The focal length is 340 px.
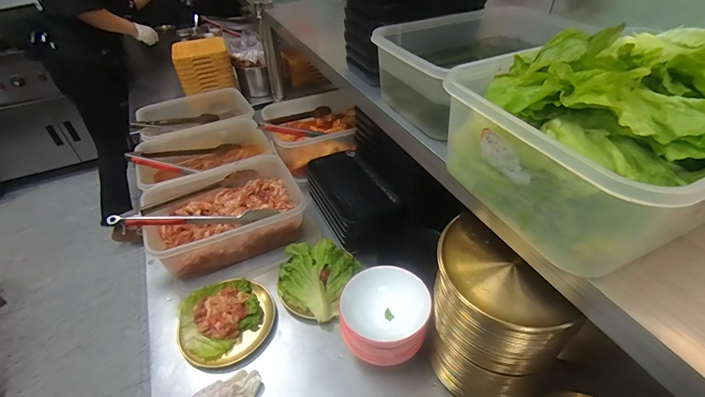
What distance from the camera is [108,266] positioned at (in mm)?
1749

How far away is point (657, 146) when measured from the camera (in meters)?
0.278

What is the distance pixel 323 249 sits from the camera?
0.684 metres

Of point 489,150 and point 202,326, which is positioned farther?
point 202,326

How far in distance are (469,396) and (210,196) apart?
0.642m

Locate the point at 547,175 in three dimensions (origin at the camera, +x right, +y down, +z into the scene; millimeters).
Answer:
(161, -19, 283)

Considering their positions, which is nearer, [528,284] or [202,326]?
[528,284]

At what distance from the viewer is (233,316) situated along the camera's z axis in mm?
599

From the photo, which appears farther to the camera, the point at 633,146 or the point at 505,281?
the point at 505,281

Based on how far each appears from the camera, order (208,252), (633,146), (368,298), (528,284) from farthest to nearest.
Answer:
(208,252) > (368,298) > (528,284) > (633,146)

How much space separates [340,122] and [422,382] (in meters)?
0.712

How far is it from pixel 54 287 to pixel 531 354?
2.089 metres

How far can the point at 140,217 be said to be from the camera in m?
0.634

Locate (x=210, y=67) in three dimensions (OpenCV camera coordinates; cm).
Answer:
(-46.9, -43.4, 113.2)

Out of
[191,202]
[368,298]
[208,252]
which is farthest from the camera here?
[191,202]

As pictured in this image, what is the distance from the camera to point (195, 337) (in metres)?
0.593

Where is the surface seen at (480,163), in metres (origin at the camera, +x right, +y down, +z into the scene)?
(0.134, -0.037, 0.359)

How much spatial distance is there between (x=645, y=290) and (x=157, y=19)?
6.574ft

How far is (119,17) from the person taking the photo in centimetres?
125.7

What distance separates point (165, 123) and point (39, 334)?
1238 millimetres

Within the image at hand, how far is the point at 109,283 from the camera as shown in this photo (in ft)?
5.439

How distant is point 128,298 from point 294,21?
1430 mm

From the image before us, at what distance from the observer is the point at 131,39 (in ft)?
4.426
